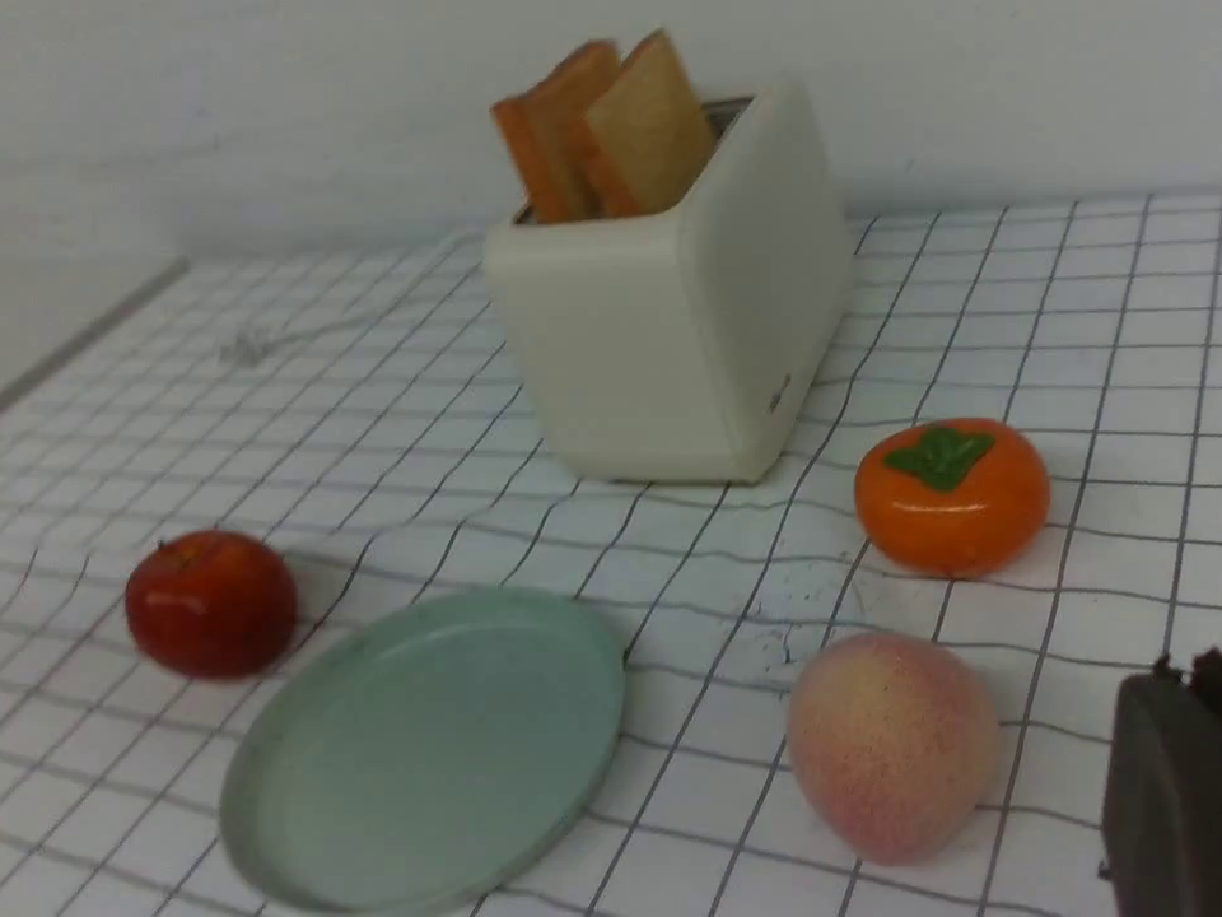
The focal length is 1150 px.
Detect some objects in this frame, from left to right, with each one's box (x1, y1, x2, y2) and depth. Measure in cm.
- red apple: [125, 530, 297, 679]; 57.5 cm
- green plate: [219, 590, 625, 914]; 52.4 cm
- white toaster: [484, 78, 852, 481]; 55.3 cm
- bread slice: [491, 39, 621, 224]; 53.8 cm
- bread slice: [569, 29, 715, 218]; 56.4 cm
- pink peach: [787, 633, 1001, 865]; 39.3 cm
- orange persimmon: [854, 418, 1050, 578]; 49.6 cm

